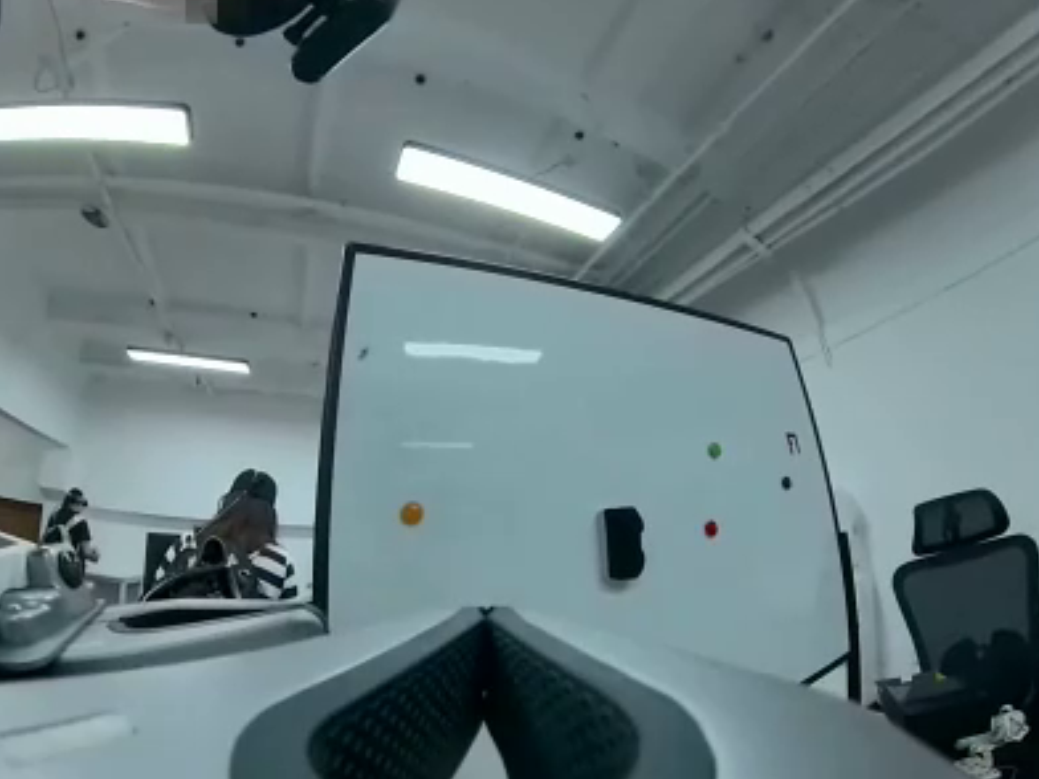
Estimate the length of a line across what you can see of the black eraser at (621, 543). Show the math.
Physical span ≈ 12.1 cm
Endpoints: (621, 507), (621, 581)
Apparent span = 581 - 507 = 74 px
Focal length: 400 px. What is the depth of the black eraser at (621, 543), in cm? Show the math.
Depth = focal length * physical span / apparent span = 400 * 12.1 / 74 = 65.4 cm
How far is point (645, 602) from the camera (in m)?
0.617
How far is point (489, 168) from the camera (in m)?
1.782
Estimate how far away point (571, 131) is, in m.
2.402
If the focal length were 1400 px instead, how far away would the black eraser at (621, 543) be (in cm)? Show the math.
Depth = focal length * physical span / apparent span = 1400 * 12.1 / 74 = 228.9 cm
